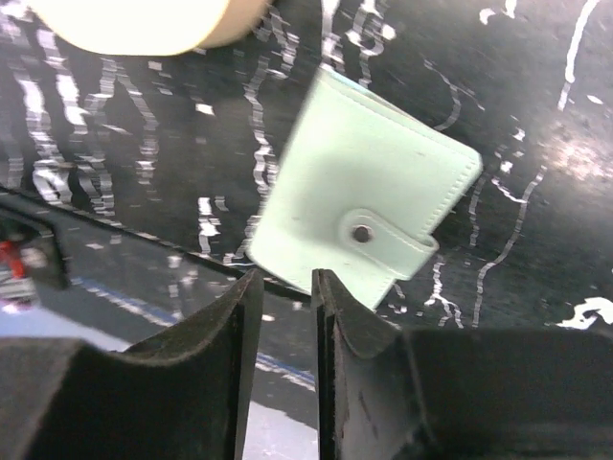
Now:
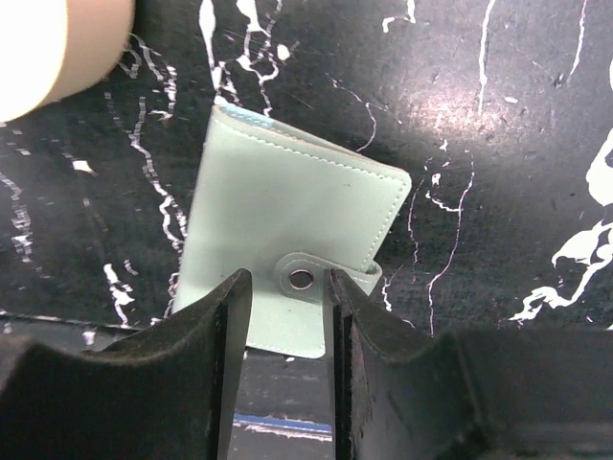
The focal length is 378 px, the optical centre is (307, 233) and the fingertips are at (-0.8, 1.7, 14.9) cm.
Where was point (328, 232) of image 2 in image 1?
[394, 195]
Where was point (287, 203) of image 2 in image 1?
[365, 163]
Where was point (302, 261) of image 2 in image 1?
[366, 218]
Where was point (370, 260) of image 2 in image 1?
[428, 231]
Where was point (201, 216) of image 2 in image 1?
[290, 162]
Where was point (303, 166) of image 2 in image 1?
[385, 130]
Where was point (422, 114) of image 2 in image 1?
[504, 103]
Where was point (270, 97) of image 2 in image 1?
[371, 71]
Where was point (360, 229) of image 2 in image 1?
[424, 198]
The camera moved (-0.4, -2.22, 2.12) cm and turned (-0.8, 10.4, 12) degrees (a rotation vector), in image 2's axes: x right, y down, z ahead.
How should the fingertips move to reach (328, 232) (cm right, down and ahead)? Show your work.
Match in image 1: (394, 195)
Lens distortion: small
Corrected for the turn = (394, 195) rotated by (0.8, -10.4, -12) degrees = (314, 181)
Disparity in y = 181 − 232 = -51 px
Pixels from centre = 181 − 233 = -52 px
Depth = (focal length × move down − pixels from centre × move ahead) ÷ disparity = (378 × (-2.22) − (-52) × 2.12) ÷ (-51) = (-839.16 − (-110.24)) ÷ (-51) = -728.92 ÷ (-51) = 14.3 cm
Right of the camera = (x − centre x) × depth ÷ focal length = (328 − 307) × 14.3 ÷ 378 = 0.8 cm
Down from the camera = (y − centre y) × depth ÷ focal length = (232 − 233) × 14.3 ÷ 378 = 0.0 cm
Offset = (right, down, depth) − fingertips = (0.8, 0.0, 14.3) − (-0.8, 1.7, 14.9) = (1.6, -1.7, -0.6) cm
If I closed now, would that point be between the fingertips? maybe
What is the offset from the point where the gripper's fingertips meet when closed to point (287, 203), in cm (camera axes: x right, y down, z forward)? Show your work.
Match in image 1: (365, 163)
Lens distortion: small
Corrected for the turn = (365, 163) rotated by (0.8, -10.4, -12) degrees = (280, 155)
Disparity in y = 155 − 203 = -48 px
Pixels from centre = 155 − 233 = -78 px
Depth = (focal length × move down − pixels from centre × move ahead) ÷ disparity = (378 × (-2.22) − (-78) × 2.12) ÷ (-48) = (-839.16 − (-165.36)) ÷ (-48) = -673.8 ÷ (-48) = 14.0 cm
Right of the camera = (x − centre x) × depth ÷ focal length = (287 − 307) × 14.0 ÷ 378 = -0.7 cm
Down from the camera = (y − centre y) × depth ÷ focal length = (203 − 233) × 14.0 ÷ 378 = -1.1 cm
Offset = (right, down, depth) − fingertips = (-0.7, -1.1, 14.0) − (-0.8, 1.7, 14.9) = (0.1, -2.8, -0.9) cm
If I closed now, would that point be between the fingertips? no
